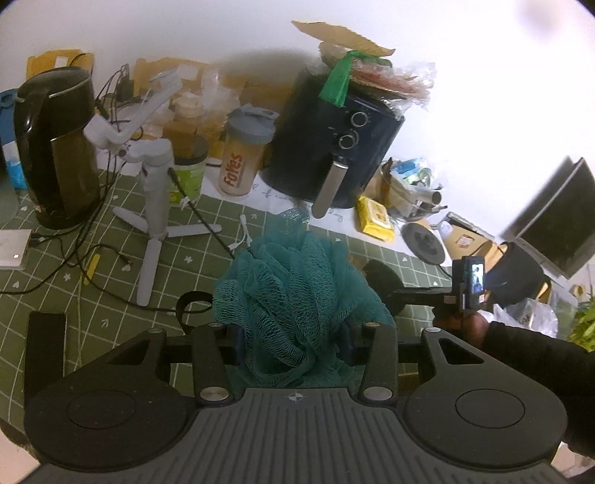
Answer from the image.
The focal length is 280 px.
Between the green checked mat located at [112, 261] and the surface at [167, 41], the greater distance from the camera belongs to the surface at [167, 41].
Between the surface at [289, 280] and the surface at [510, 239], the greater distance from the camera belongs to the surface at [510, 239].
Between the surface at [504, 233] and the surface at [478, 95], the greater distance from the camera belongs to the surface at [504, 233].
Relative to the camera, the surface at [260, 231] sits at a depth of 542mm.
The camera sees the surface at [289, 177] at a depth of 605mm.
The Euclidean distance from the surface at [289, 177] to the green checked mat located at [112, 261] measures 406mm.
